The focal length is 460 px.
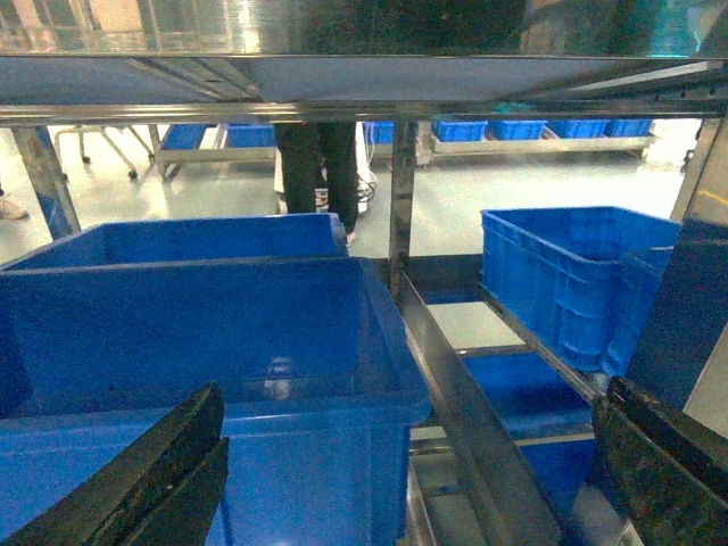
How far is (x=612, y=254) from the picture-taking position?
3.175 ft

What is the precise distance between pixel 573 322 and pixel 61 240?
2.718 feet

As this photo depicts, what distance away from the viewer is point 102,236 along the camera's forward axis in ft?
2.87

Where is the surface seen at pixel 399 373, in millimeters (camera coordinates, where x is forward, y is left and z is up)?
(320, -17, -62)

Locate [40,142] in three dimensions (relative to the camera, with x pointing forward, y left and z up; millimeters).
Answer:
(817, 596, 253)

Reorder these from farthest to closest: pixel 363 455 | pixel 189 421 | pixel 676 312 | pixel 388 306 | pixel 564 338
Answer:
pixel 564 338
pixel 388 306
pixel 363 455
pixel 676 312
pixel 189 421

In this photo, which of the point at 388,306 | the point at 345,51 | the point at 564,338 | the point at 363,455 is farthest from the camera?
the point at 564,338

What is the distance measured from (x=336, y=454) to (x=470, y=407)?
0.26 meters

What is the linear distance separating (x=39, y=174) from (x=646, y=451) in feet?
3.37

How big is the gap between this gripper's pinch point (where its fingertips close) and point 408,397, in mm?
195

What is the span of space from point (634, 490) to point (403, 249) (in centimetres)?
87.9

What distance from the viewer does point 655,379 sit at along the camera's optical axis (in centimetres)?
21.0

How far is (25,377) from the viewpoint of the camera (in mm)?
591

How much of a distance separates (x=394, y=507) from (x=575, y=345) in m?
0.40

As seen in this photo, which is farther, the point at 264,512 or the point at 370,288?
the point at 370,288

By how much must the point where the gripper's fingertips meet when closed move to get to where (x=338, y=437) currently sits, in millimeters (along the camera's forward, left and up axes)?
(196, 32, -76)

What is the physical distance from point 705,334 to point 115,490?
8.15 inches

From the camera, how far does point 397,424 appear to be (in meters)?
0.28

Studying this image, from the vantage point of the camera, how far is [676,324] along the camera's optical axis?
0.645ft

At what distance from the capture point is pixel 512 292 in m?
0.83

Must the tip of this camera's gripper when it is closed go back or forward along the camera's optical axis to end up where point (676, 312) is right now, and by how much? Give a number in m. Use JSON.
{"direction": "forward", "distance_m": 0.096}

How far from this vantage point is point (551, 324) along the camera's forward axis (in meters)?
0.69

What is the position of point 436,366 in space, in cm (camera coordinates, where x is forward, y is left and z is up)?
(66.3, -8.8, -11.9)

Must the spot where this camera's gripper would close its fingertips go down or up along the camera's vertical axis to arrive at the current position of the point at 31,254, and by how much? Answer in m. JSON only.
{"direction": "up", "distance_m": 0.068}

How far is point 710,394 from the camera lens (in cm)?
19.3

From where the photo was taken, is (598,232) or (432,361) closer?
(432,361)

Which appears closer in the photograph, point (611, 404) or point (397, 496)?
point (611, 404)
